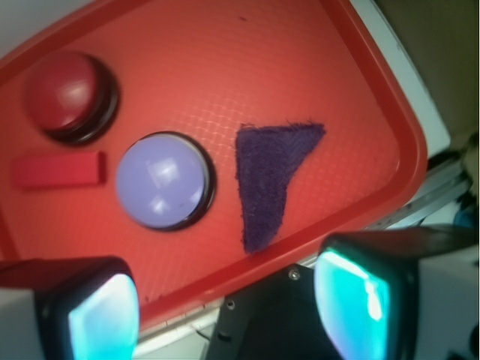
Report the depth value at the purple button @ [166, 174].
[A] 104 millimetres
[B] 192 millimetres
[B] 192 millimetres
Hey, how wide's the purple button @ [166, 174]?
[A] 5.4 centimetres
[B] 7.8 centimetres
[B] 7.8 centimetres
